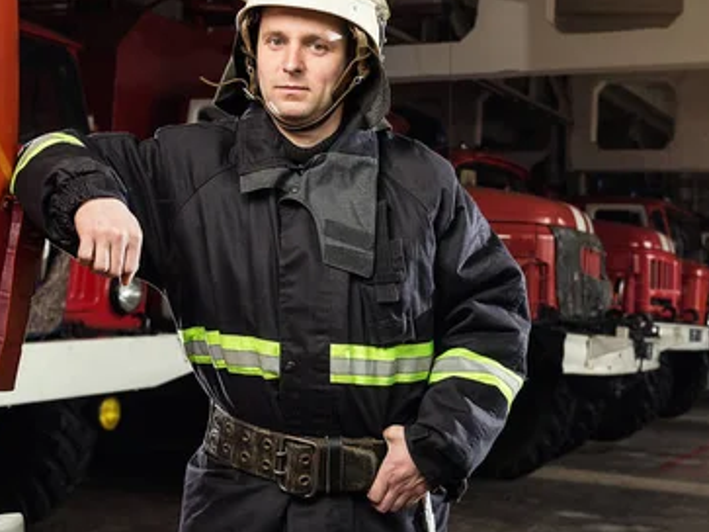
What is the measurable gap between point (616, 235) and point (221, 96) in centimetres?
983

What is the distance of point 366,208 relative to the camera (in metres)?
2.11

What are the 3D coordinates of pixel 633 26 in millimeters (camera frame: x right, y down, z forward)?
(3000, -2569, 13394)

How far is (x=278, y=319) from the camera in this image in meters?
2.09

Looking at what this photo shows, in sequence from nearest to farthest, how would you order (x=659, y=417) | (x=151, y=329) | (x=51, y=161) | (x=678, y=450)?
(x=51, y=161) < (x=151, y=329) < (x=678, y=450) < (x=659, y=417)

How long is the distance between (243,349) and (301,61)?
49 cm

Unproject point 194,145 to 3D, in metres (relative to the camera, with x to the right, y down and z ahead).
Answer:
(-0.28, -0.21, 2.20)

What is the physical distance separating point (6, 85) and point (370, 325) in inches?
27.6

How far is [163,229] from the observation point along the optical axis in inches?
86.0

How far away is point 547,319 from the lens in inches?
316

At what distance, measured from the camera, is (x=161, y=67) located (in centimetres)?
651

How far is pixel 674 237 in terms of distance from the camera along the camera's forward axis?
1343 centimetres

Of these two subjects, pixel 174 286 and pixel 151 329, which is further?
pixel 151 329

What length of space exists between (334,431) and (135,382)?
105 inches

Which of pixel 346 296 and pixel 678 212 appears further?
pixel 678 212

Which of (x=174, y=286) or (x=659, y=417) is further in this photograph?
(x=659, y=417)

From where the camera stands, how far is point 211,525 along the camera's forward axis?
2128 mm

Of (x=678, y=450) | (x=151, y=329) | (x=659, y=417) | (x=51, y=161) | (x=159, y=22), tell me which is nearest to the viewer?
(x=51, y=161)

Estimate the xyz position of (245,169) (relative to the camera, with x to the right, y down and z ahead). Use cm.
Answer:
(-19, -16, 213)

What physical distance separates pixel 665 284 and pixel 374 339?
405 inches

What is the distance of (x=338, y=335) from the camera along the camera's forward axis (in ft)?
6.77

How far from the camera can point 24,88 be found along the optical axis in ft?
16.3

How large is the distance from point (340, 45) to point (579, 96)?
39.4 feet
